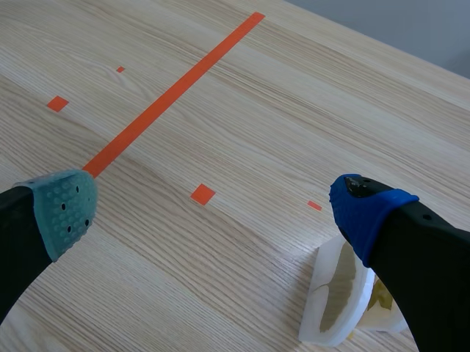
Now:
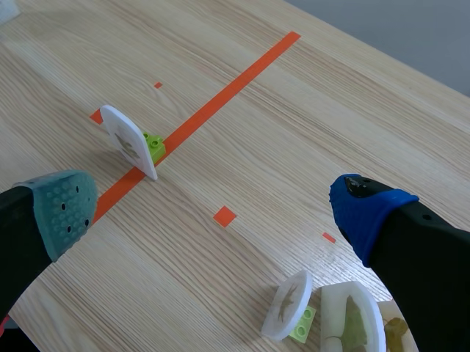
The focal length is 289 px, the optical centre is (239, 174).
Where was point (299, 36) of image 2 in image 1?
[263, 16]
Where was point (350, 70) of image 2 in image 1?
[317, 44]
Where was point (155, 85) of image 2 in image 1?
[117, 69]
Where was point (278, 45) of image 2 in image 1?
[243, 25]
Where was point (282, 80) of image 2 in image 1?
[250, 57]
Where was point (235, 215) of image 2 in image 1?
[214, 192]
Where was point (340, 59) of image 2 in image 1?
[306, 35]
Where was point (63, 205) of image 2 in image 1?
on the gripper
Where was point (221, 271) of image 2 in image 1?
[204, 251]
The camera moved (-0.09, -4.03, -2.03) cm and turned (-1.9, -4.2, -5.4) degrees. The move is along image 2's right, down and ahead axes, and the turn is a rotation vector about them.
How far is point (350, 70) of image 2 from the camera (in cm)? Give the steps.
Match in image 1: (317, 44)
Lens distortion: small
Corrected for the turn = (317, 44) rotated by (1.9, 4.2, 5.4) degrees = (355, 38)
Shift in y = 38 − 70 = -32 px
Pixels from centre = 38 − 174 = -136 px
Depth = (focal length × move down − pixels from centre × move ahead) / shift = (289 × (-4.03) − (-136) × (-2.03)) / (-32) = (-1164.67 − 276.08) / (-32) = -1440.75 / (-32) = 45.0 cm
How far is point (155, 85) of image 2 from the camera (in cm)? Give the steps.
Match in image 1: (117, 69)
Lens distortion: small
Corrected for the turn = (117, 69) rotated by (1.9, 4.2, 5.4) degrees = (150, 51)
Shift in y = 51 − 85 = -34 px
Pixels from centre = 51 − 174 = -123 px
Depth = (focal length × move down − pixels from centre × move ahead) / shift = (289 × (-4.03) − (-123) × (-2.03)) / (-34) = (-1164.67 − 249.69) / (-34) = -1414.36 / (-34) = 41.6 cm
